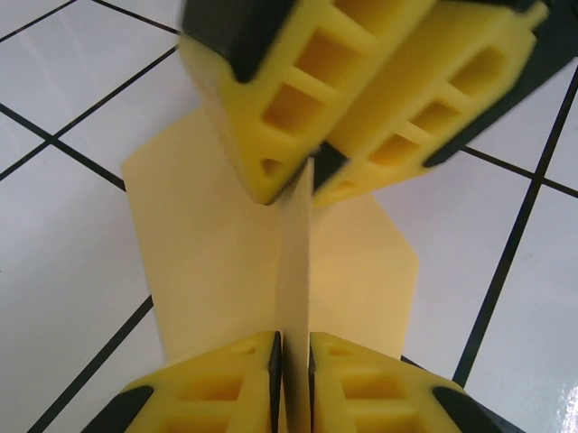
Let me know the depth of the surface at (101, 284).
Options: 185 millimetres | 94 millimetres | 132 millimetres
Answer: 132 millimetres
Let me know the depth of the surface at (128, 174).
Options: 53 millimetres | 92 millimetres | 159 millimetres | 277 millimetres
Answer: 159 millimetres
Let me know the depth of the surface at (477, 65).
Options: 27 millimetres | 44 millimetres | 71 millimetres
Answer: 71 millimetres
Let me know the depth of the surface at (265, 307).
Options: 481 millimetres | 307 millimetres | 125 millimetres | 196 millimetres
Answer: 125 millimetres
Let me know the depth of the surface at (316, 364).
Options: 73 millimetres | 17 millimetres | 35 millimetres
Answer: 73 millimetres
